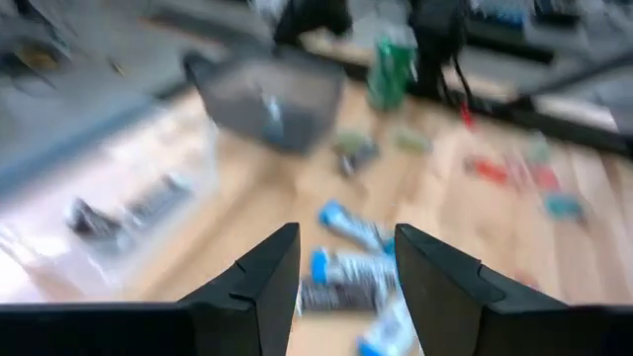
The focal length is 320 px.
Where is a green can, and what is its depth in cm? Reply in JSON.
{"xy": [392, 69], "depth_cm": 50.6}
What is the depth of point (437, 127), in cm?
54.4
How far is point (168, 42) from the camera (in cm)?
284.0
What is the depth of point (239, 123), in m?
0.457
